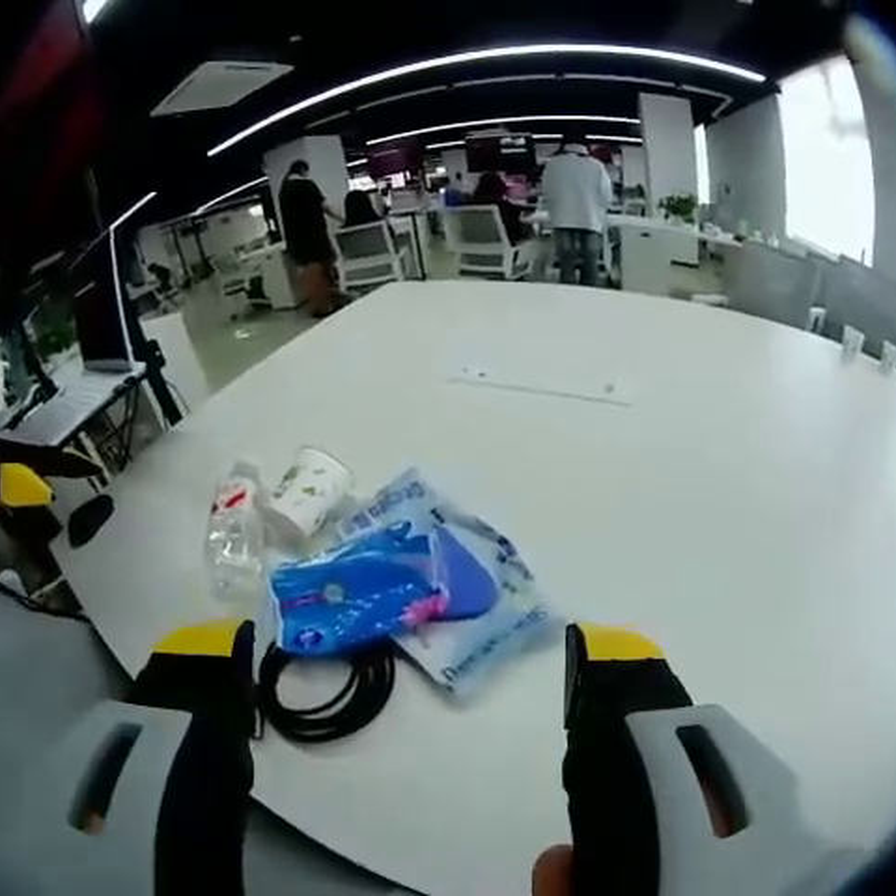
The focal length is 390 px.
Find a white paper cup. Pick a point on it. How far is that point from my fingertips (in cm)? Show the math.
Where the fingertips would meet: pixel (437, 613), depth ≈ 12.8 cm
White paper cup: pixel (318, 480), depth ≈ 37.8 cm
Ahead = object depth - fingertip depth = 37.8 - 12.8 = 25.0 cm
Right of the fingertips ≈ -9.6 cm
Down from the fingertips ≈ -2.8 cm
Total distance = sqrt(ahead^2 + right^2 + down^2) = sqrt(25.0^2 + (-9.6)^2 + (-2.8)^2) = 26.9 cm
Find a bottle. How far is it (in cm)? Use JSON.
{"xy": [234, 542], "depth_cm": 34.4}
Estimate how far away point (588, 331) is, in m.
0.693
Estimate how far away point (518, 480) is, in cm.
40.7
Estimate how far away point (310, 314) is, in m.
3.765
